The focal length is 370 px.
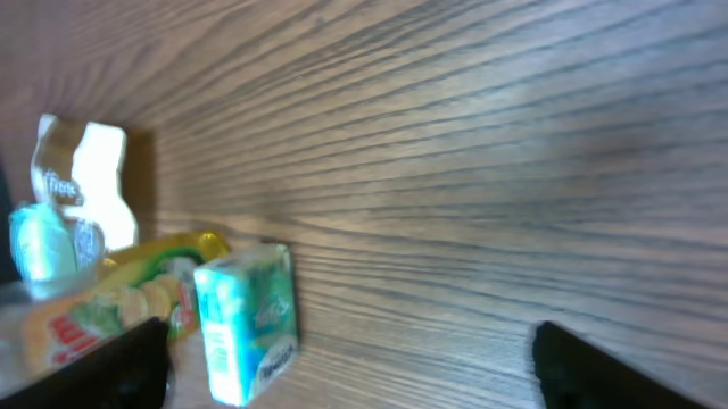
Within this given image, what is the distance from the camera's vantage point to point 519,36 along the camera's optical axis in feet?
0.465

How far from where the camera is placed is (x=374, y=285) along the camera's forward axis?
0.646ft

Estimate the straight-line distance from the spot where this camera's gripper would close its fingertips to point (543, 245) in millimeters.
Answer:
96

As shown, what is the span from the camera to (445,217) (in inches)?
6.72

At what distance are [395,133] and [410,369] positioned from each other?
12.5 cm

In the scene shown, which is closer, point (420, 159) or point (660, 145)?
point (660, 145)

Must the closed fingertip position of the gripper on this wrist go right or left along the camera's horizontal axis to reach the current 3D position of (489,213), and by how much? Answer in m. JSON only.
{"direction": "right", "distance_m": 0.056}

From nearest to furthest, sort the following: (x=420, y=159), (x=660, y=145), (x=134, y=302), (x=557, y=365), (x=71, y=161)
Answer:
(x=557, y=365)
(x=660, y=145)
(x=420, y=159)
(x=134, y=302)
(x=71, y=161)

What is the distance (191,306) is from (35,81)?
28.5 cm

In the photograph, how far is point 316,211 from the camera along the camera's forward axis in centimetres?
20.6

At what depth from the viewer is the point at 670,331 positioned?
13.6 centimetres

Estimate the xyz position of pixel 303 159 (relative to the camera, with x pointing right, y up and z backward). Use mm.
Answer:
(-32, 24, -204)

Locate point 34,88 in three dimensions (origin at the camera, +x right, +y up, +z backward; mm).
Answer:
(-301, 106, -338)

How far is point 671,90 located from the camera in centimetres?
12.3

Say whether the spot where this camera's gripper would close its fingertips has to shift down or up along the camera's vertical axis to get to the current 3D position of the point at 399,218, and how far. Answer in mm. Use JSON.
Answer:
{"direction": "up", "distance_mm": 27}

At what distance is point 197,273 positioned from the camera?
186 millimetres

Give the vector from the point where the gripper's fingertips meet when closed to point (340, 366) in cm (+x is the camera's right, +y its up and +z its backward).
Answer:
(-1.2, -6.3, -12.6)

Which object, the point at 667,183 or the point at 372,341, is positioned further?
the point at 372,341

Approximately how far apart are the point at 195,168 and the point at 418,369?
18.9 cm

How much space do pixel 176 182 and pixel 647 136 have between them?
10.55 inches

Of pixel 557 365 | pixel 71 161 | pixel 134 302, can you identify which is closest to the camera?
pixel 557 365

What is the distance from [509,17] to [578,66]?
32 mm

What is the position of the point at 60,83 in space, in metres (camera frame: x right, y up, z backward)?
(-0.258, 0.103, -0.314)

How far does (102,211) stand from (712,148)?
1.088ft

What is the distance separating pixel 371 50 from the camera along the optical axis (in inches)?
6.77

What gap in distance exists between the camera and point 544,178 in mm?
147

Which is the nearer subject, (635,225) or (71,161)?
(635,225)
